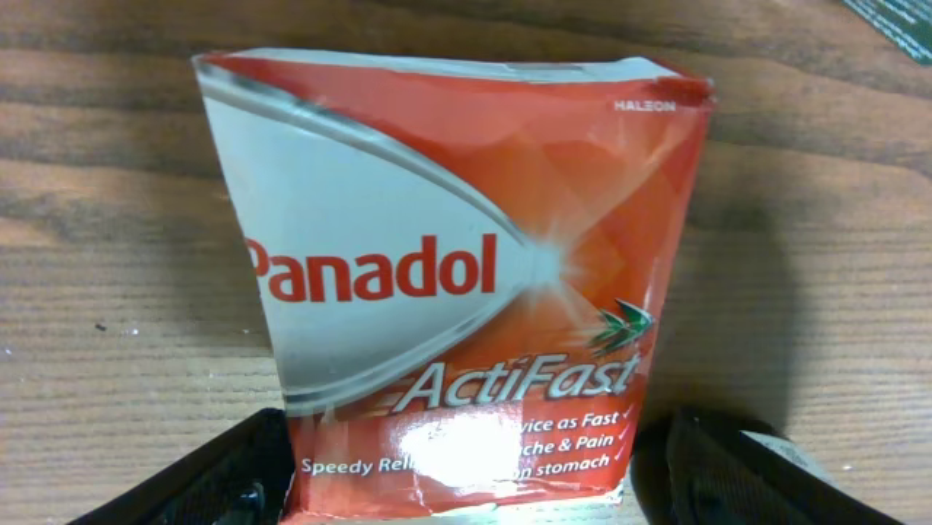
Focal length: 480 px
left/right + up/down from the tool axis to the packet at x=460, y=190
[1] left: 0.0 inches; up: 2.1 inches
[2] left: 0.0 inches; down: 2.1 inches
1
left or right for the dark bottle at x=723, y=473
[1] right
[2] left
1
